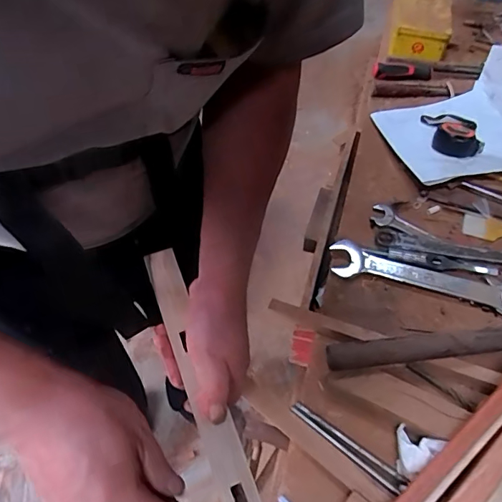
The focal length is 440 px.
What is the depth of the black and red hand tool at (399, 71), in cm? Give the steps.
Edge pixels: (373, 71), (431, 71)
Physical size across the line of sight: about 11.0 cm
Apparent size = 431 - 373 = 58 px
Distance from the camera = focal length * physical size / apparent size = 440 * 11.0 / 58 = 83.4 cm
